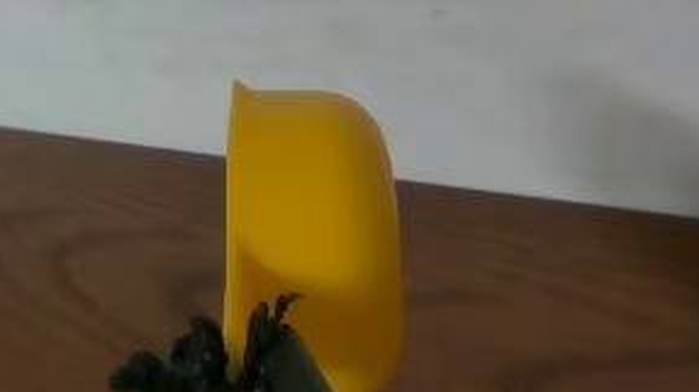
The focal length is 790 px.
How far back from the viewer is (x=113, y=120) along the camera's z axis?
56.4 centimetres

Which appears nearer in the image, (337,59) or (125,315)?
(337,59)

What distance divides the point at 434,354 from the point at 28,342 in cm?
25.5

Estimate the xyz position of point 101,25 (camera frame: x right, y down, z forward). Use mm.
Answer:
(-157, -107, 476)

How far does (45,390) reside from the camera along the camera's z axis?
0.459 metres

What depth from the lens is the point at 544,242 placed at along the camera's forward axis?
43.5cm

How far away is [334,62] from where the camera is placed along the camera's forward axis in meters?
0.426

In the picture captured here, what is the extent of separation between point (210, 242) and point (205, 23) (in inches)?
5.56

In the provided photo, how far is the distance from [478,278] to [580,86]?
0.113 metres

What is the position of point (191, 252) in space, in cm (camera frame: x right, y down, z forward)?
(-10.1, 3.5, 49.7)

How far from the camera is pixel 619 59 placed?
0.363m

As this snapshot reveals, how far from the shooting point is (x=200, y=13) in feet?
1.415

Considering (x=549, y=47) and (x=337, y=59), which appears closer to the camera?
(x=549, y=47)

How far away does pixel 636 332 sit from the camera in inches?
15.43

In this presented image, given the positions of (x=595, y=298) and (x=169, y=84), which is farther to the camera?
(x=169, y=84)

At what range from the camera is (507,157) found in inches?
17.25

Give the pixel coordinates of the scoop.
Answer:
[312,252]
